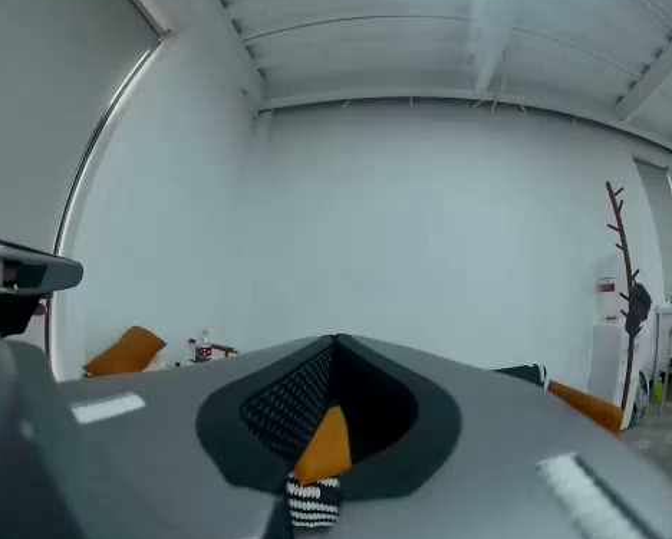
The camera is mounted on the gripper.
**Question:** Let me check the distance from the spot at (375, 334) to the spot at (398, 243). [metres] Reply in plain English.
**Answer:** Around 0.6 meters.

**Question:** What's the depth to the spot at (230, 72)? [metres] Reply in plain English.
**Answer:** It's 1.1 meters away.

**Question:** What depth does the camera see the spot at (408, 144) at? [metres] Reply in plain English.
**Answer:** I'd estimate 1.4 meters.

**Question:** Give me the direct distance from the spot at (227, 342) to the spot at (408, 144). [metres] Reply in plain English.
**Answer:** Around 2.0 meters, point to point.

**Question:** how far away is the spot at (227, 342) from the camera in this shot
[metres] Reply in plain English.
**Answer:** The camera is 1.5 meters from the spot at (227, 342).

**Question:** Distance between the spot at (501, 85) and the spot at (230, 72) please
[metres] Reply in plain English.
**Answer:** About 2.1 meters, straight-line.

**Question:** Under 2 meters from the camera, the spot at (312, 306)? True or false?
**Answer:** True

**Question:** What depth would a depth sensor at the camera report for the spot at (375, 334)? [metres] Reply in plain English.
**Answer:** Estimated at 1.4 meters.

